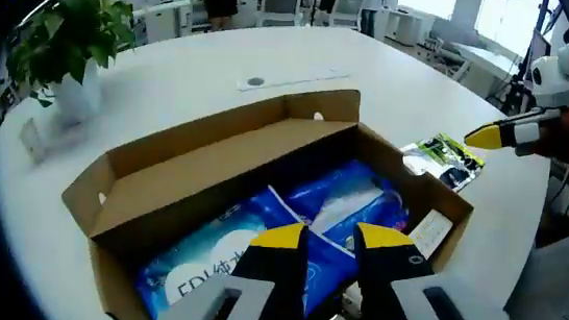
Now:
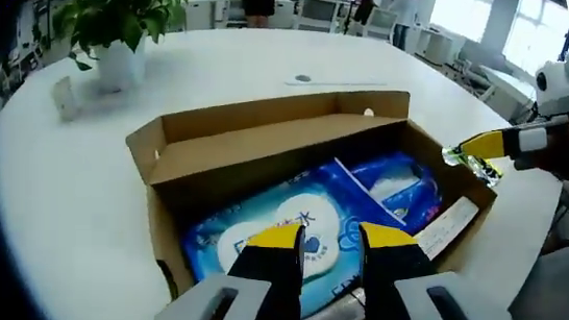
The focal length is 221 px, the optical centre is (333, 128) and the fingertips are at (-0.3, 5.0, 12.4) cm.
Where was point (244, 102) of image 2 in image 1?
[187, 123]
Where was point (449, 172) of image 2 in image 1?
[414, 182]
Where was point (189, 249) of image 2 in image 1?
[142, 290]
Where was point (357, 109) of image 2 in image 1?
[308, 114]
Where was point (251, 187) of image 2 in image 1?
[187, 225]
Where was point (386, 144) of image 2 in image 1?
[339, 153]
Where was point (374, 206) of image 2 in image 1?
[316, 240]
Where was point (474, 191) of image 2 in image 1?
[445, 203]
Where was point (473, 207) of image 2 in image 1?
[446, 222]
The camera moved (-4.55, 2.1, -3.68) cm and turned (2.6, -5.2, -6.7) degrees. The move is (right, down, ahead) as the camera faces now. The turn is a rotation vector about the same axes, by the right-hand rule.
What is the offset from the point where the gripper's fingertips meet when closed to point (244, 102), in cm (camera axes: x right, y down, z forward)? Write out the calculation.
Same point in image 1: (187, 123)
Lens distortion: too large to triangulate
Depth by eye ≈ 29.9 cm
Right of the camera ≈ -12.8 cm
Down from the camera ≈ -3.7 cm
Offset = (right, down, depth) − fingertips = (-12.8, -3.7, 29.9) − (-0.3, 5.0, 12.4) = (-12.5, -8.7, 17.5) cm
Between the fingers? no
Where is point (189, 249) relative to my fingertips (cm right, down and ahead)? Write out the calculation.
Same point in image 1: (142, 290)
Lens distortion: too large to triangulate
Depth by eye ≈ 13.4 cm
Right of the camera ≈ -12.0 cm
Down from the camera ≈ 10.1 cm
Offset = (right, down, depth) − fingertips = (-12.0, 10.1, 13.4) − (-0.3, 5.0, 12.4) = (-11.7, 5.1, 1.0) cm
Between the fingers? no
